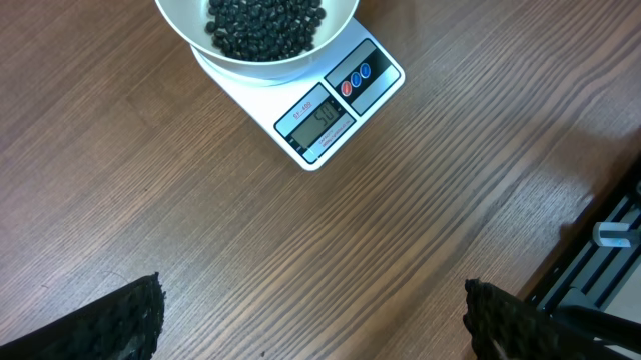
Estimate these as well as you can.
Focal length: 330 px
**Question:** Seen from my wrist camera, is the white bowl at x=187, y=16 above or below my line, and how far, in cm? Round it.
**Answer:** Go 8 centimetres up.

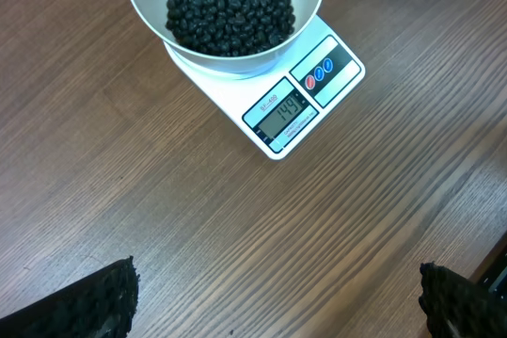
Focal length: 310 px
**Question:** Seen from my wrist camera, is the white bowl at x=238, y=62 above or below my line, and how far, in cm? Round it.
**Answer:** Go 4 centimetres up.

